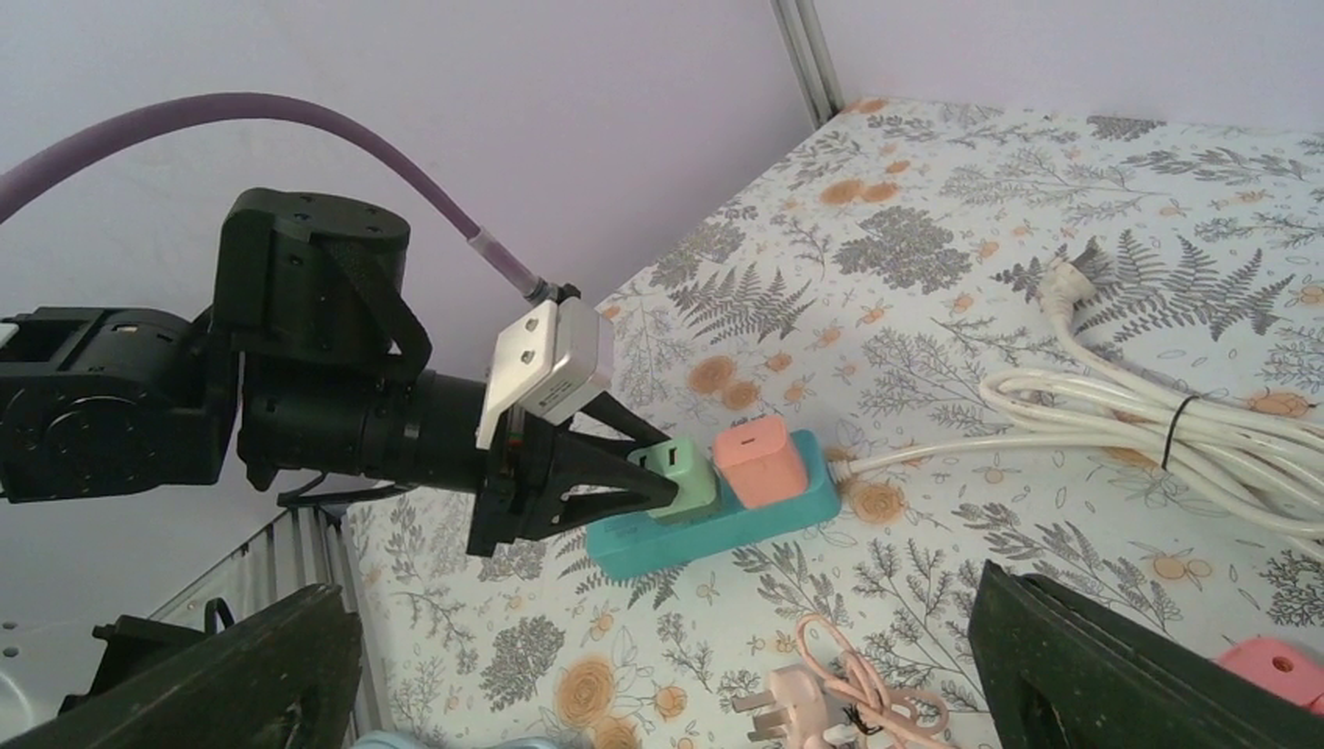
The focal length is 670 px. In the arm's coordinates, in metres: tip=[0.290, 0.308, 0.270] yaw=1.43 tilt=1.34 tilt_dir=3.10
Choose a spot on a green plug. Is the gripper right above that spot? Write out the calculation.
Green plug: pixel (673, 459)
Going straight down, the gripper lands: below the image
Offset right in the image: about -0.076 m
Offset up in the image: about 0.199 m
Image right, in the arm's axes = (cos(yaw), sin(yaw)) = (cos(1.43), sin(1.43)) = (0.140, 0.990)
Image up, in the arm's axes = (-sin(yaw), cos(yaw)) = (-0.990, 0.140)
Move = offset right * image right + offset up * image up = -0.076 * (0.140, 0.990) + 0.199 * (-0.990, 0.140) = (-0.208, -0.047) m
Target = tip + move = (0.290, 0.308) + (-0.208, -0.047) = (0.082, 0.261) m
Distance to move = sqrt((-0.208)^2 + (-0.047)^2) = 0.213 m
Lined up (within 0.02 m)? 0.213 >= 0.02, so no
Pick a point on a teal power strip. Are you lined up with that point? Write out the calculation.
Teal power strip: pixel (636, 545)
Going straight down, the gripper lands: below the image
Offset right in the image: about -0.128 m
Offset up in the image: about 0.199 m
Image right, in the arm's axes = (cos(yaw), sin(yaw)) = (cos(1.43), sin(1.43)) = (0.140, 0.990)
Image up, in the arm's axes = (-sin(yaw), cos(yaw)) = (-0.990, 0.140)
Move = offset right * image right + offset up * image up = -0.128 * (0.140, 0.990) + 0.199 * (-0.990, 0.140) = (-0.215, -0.099) m
Target = tip + move = (0.290, 0.308) + (-0.215, -0.099) = (0.075, 0.209) m
Distance to move = sqrt((-0.215)^2 + (-0.099)^2) = 0.237 m
Lined up (within 0.02 m)? 0.237 >= 0.02, so no
